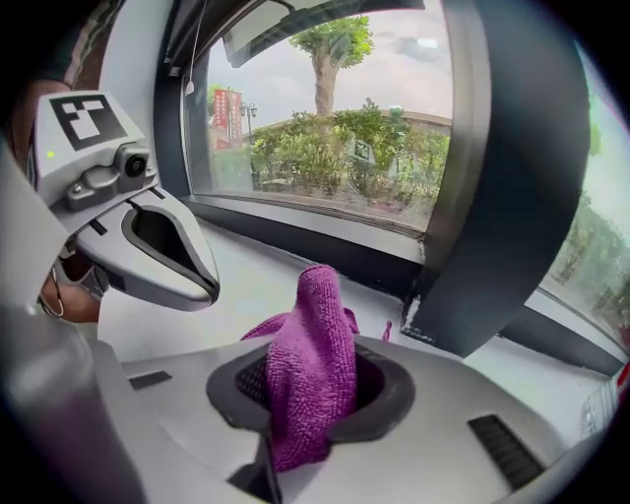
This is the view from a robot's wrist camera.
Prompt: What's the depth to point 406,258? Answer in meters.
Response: Approximately 0.134 meters

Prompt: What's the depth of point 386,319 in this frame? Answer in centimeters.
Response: Approximately 13.5 centimeters

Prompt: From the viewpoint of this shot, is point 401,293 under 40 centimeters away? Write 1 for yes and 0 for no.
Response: 1

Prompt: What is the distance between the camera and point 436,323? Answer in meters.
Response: Approximately 0.093 meters

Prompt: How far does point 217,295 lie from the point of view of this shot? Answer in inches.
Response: Approximately 3.8 inches

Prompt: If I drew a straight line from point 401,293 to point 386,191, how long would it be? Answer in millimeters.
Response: Approximately 143 millimeters

